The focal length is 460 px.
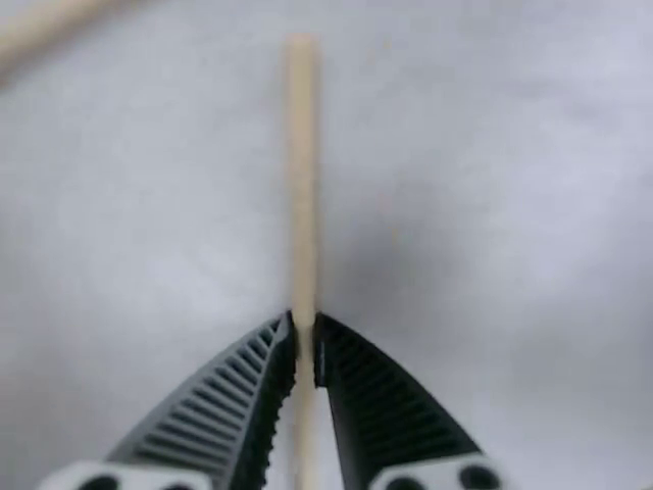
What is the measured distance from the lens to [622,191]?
0.107 m

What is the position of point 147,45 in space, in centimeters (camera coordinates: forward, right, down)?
(8.5, -3.3, -3.7)

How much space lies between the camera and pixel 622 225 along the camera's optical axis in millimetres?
112

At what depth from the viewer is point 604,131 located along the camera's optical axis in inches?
3.89

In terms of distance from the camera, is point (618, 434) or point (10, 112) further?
point (618, 434)

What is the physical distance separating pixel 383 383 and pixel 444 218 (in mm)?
40

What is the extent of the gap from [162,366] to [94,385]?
21mm

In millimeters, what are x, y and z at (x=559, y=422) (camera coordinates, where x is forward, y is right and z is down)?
(149, 75, 56)

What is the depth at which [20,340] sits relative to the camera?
0.388ft

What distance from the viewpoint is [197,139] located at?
95 mm

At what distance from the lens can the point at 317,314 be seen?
0.119 meters

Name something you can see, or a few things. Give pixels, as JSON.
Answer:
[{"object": "single chopstick", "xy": [301, 175]}]

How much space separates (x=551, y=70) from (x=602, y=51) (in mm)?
10

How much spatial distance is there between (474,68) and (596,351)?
0.092 m

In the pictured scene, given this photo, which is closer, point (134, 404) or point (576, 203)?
point (576, 203)

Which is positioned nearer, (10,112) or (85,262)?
(10,112)

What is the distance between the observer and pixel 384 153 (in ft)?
0.324

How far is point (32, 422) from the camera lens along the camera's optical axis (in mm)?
135
